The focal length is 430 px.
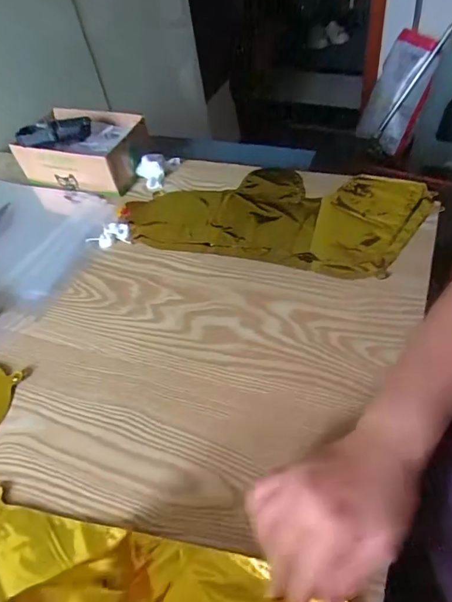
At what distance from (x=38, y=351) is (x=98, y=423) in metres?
0.13

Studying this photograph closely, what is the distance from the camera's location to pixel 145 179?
722mm

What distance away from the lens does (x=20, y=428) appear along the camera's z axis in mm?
443

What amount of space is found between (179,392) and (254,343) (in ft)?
0.32

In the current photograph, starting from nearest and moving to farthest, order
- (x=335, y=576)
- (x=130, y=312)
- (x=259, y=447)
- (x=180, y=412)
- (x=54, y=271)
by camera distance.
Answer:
(x=335, y=576), (x=259, y=447), (x=180, y=412), (x=130, y=312), (x=54, y=271)

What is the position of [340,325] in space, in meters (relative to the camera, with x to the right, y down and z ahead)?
(0.129, 0.028, 0.475)

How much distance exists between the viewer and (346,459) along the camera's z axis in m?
0.28

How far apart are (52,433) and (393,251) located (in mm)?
449

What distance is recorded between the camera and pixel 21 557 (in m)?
0.36

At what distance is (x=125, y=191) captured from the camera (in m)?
0.72

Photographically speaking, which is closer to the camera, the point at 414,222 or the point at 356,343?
the point at 356,343

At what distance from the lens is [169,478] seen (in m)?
0.39

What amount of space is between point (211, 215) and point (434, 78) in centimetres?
178.8

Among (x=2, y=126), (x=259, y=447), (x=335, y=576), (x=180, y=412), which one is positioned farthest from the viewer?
(x=2, y=126)

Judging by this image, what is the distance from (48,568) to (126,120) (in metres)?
0.65

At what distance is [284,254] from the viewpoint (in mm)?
580

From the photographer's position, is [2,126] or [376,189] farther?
[2,126]

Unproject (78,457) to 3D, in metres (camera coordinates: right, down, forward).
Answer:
(-0.141, 0.150, 0.414)

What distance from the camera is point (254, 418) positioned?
411 millimetres

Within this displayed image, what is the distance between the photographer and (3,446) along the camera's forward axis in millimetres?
431

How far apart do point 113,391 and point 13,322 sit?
17.9cm

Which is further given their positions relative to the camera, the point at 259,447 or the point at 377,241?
the point at 377,241

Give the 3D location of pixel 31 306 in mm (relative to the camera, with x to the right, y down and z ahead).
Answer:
(-242, 8, 558)
